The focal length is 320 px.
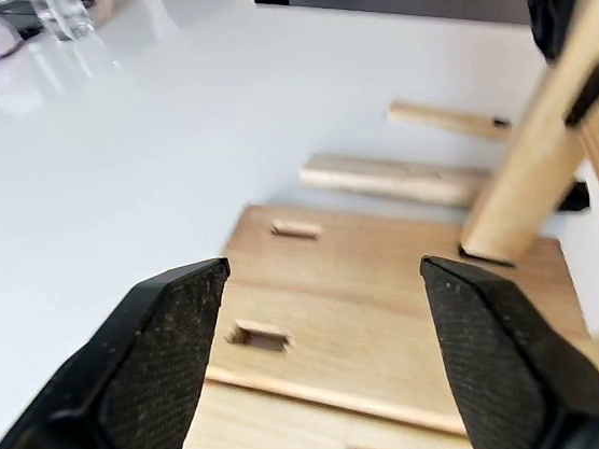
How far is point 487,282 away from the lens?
0.069 metres

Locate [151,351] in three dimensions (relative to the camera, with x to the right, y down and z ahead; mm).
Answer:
(-28, 24, 61)

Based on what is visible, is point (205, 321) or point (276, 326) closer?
point (205, 321)

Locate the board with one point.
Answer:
(370,322)

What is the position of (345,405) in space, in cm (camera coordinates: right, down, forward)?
(2.5, 9.8, 17.1)

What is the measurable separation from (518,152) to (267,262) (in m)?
0.174

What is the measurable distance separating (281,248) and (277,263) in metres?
0.014

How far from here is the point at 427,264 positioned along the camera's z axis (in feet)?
0.318

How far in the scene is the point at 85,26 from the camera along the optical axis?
0.641 m

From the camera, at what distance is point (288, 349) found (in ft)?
0.636

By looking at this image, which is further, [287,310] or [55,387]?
[287,310]

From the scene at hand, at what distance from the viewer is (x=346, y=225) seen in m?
0.257

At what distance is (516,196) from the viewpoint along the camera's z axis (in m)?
0.198

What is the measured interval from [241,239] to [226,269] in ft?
0.520

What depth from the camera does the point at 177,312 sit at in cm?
7.0

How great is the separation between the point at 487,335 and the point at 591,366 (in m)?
0.016

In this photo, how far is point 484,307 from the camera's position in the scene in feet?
0.208

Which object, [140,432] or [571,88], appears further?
[571,88]
